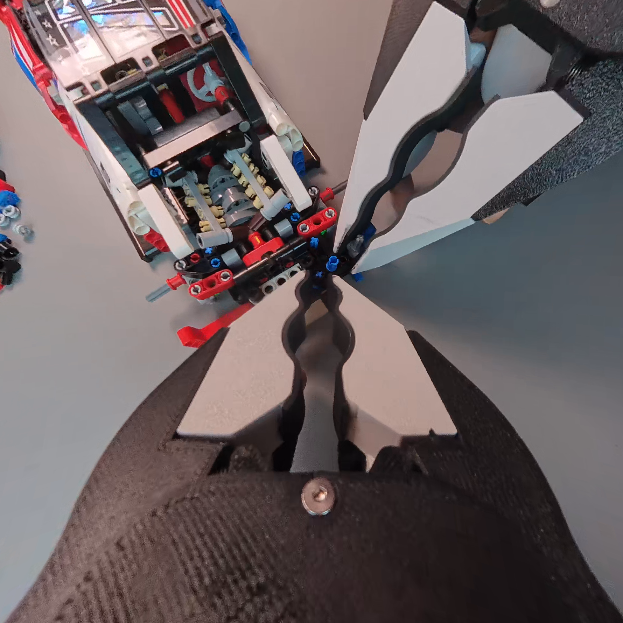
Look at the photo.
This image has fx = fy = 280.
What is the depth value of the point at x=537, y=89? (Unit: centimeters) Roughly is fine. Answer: 10
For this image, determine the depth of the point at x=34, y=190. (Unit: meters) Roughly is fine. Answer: 0.19
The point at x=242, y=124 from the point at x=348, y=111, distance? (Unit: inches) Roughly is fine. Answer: 4
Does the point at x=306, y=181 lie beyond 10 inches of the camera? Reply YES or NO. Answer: NO
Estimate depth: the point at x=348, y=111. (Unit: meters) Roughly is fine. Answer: 0.19
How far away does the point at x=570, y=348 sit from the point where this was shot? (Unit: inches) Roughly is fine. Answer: 6
